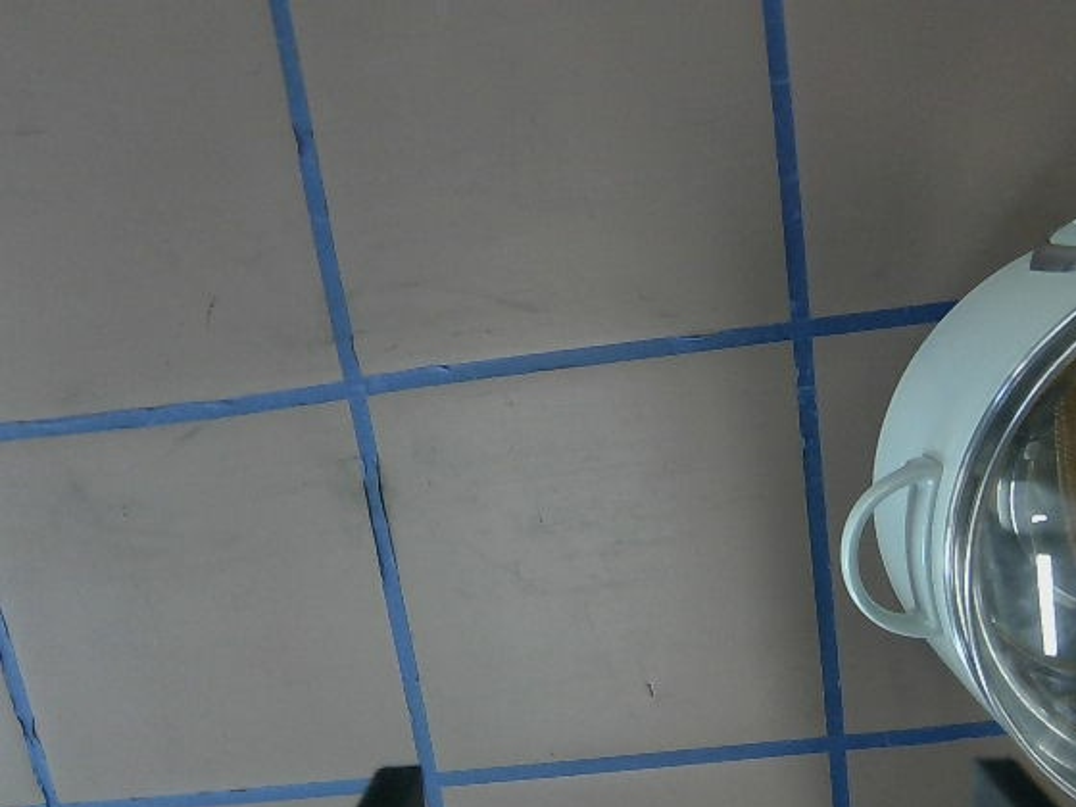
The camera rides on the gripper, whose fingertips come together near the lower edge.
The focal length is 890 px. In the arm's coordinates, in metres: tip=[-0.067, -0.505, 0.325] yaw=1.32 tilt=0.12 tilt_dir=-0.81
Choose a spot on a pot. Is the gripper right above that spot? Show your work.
Pot: at (921, 440)
Spot straight below the gripper: (682, 446)
Error right in the picture ≈ 0.101 m
Error up in the picture ≈ 0.021 m
Picture right, in the arm's axes = (cos(yaw), sin(yaw)) = (cos(1.32), sin(1.32)) = (0.248, 0.969)
Picture up, in the arm's axes = (-sin(yaw), cos(yaw)) = (-0.969, 0.248)
Move = error right × picture right + error up × picture up = 0.101 × (0.248, 0.969) + 0.021 × (-0.969, 0.248) = (0.005, 0.103) m
Target = tip + move = (-0.067, -0.505) + (0.005, 0.103) = (-0.062, -0.402) m
Distance to move = √(0.005² + 0.103²) = 0.103 m
Lined up (within 0.02 m)? 0.103 ≥ 0.02, so no
